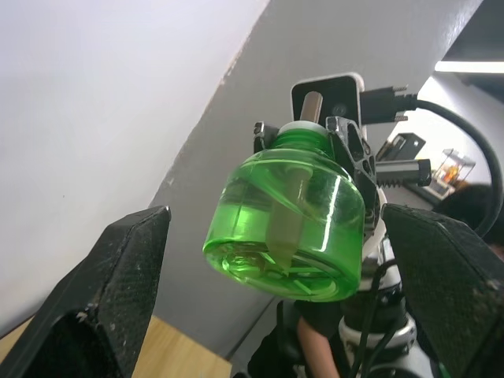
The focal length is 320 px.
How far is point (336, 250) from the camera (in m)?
0.097
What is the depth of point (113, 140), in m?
0.431
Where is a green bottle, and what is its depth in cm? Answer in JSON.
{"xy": [286, 232], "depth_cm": 9.1}
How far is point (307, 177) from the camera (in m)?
0.103
